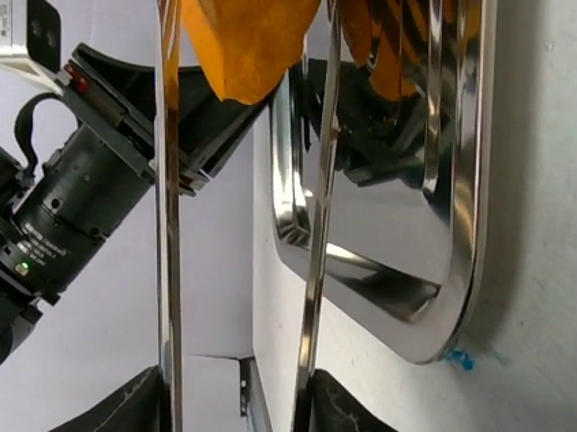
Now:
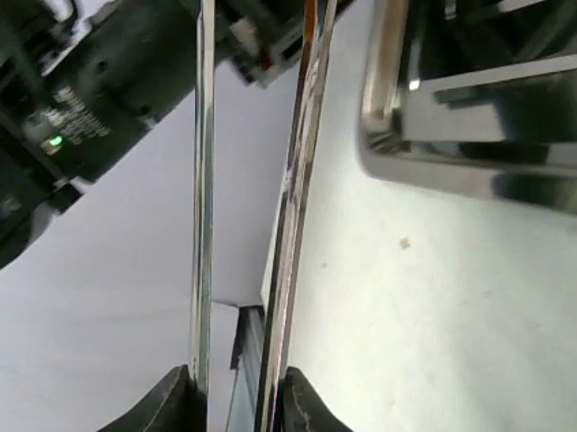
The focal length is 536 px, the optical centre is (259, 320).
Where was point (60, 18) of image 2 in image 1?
[21, 167]
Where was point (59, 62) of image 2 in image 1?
[23, 201]
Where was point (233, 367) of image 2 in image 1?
[244, 414]
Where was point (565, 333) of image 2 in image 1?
[382, 401]
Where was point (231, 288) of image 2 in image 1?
[230, 345]
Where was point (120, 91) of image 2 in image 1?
[72, 220]
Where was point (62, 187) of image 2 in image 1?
[33, 302]
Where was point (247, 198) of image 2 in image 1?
[227, 264]
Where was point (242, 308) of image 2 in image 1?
[241, 360]
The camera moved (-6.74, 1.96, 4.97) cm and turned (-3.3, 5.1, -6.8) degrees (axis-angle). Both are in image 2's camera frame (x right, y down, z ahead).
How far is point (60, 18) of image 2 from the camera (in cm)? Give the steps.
In image 1: (21, 167)
Lens distortion: small
With the camera's turn undone = (21, 167) rotated by (3.3, -5.1, 6.8) degrees = (-21, 93)
Disparity in x = -21 - 60 = -81 px
Pixels from centre = -21 - 259 = -280 px
Depth = (focal length · move right - pixels from centre · move ahead) / disparity = (536 · (-6.74) - (-280) · 4.97) / (-81) = (-3612.64 - (-1391.6)) / (-81) = -2221.04 / (-81) = 27.4 cm
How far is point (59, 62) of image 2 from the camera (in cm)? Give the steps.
In image 1: (23, 201)
Lens distortion: small
With the camera's turn undone = (23, 201) rotated by (3.3, -5.1, 6.8) degrees = (-22, 130)
Disparity in x = -22 - 59 = -81 px
Pixels from centre = -22 - 259 = -281 px
Depth = (focal length · move right - pixels from centre · move ahead) / disparity = (536 · (-6.74) - (-281) · 4.97) / (-81) = (-3612.64 - (-1396.57)) / (-81) = -2216.07 / (-81) = 27.4 cm
